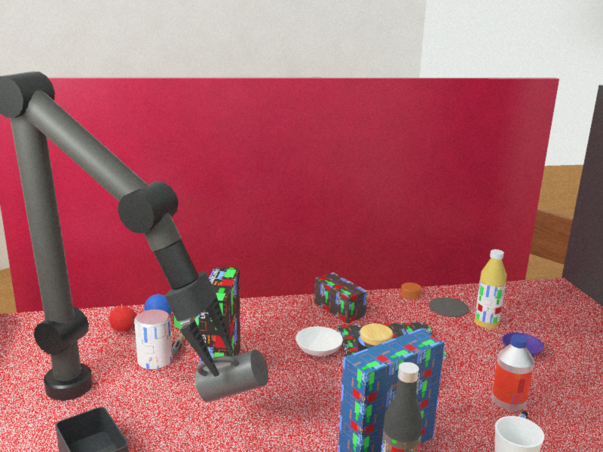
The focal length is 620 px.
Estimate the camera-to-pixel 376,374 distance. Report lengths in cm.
It's about 100.2 centimeters away.
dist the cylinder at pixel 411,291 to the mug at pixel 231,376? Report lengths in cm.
Somewhere around 71.8 centimeters.
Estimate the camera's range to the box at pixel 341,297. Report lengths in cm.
Roughly 154.0 centimeters from the viewpoint.
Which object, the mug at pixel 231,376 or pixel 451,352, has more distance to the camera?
Pixel 451,352 is the more distant one.
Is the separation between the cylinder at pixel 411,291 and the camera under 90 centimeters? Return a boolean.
false
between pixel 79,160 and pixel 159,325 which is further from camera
Pixel 159,325 is deeper.
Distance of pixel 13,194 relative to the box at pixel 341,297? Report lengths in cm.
Just about 91.0 centimeters.
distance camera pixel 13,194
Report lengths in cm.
I'd say 166.3 centimeters.
